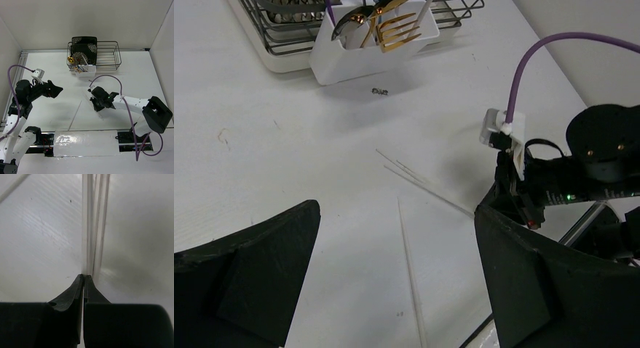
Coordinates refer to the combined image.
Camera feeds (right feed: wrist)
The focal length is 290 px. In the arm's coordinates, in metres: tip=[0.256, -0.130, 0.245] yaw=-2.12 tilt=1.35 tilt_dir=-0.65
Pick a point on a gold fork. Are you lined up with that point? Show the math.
Gold fork: pixel (396, 32)
Going straight down, the gripper lands at: (323, 265)
Gap right in the picture ≈ 0.017 m
Gap up in the picture ≈ 0.210 m
Picture right, in the arm's axes = (cos(yaw), sin(yaw)) = (cos(-2.12), sin(-2.12)) = (-0.522, -0.853)
Picture up, in the arm's axes = (-sin(yaw), cos(yaw)) = (0.853, -0.522)
Move = gap right × picture right + gap up × picture up = 0.017 × (-0.522, -0.853) + 0.210 × (0.853, -0.522) = (0.170, -0.124) m
New position = tip + move = (0.256, -0.130) + (0.170, -0.124) = (0.426, -0.254) m
Length of the move = √(0.170² + (-0.124)²) = 0.210 m
Lined up (within 0.02 m)? 0.210 ≥ 0.02, so no
